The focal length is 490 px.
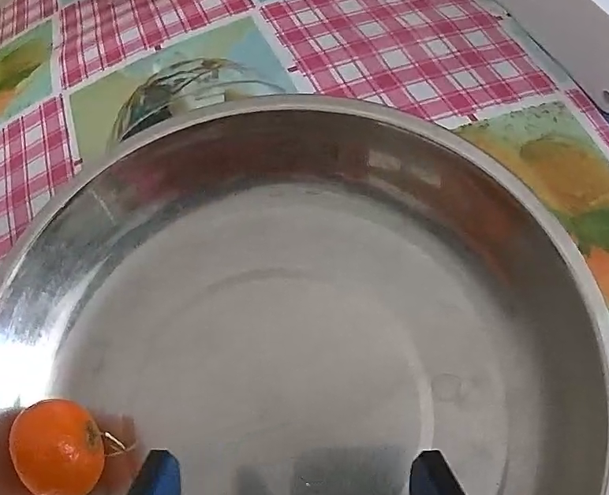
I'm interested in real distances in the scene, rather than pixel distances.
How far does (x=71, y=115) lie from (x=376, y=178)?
170 millimetres

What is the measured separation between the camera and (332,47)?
0.238 m

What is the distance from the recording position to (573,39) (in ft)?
0.687

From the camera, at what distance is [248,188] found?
0.194 meters

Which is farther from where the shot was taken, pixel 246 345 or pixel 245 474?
pixel 246 345

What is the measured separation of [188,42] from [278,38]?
0.166 ft

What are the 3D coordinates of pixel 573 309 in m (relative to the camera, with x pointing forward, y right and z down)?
(0.138, 0.087, 0.016)

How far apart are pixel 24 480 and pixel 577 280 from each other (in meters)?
0.195

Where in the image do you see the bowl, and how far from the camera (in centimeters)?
(600,347), 12.7 centimeters

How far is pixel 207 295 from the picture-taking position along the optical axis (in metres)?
0.182

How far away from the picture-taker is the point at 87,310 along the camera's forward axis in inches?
7.09

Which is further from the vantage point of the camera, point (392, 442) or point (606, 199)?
point (606, 199)

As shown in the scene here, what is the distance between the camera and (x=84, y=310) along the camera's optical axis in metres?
0.180

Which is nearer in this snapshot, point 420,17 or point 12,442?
point 12,442

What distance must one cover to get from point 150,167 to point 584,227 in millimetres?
179

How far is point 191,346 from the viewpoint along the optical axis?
0.174 meters

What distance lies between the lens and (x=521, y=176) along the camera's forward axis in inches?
7.64

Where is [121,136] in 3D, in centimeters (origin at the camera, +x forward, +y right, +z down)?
(22.6, -9.0, -5.8)
